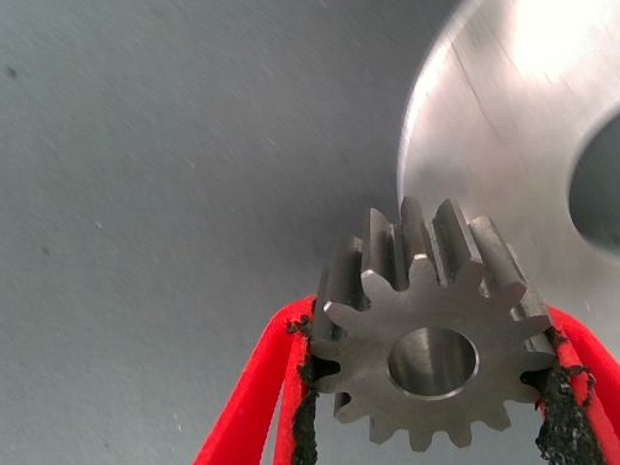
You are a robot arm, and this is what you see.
Input: How wide does the gear at (432, 325) measure?
A) 3.9 cm
B) 2.3 cm
Output: A)
Input: How far into the scene is the gear at (432, 325), counting from the camera?
A) 7.7 cm
B) 61.9 cm
C) 15.5 cm
D) 30.9 cm
Output: A)
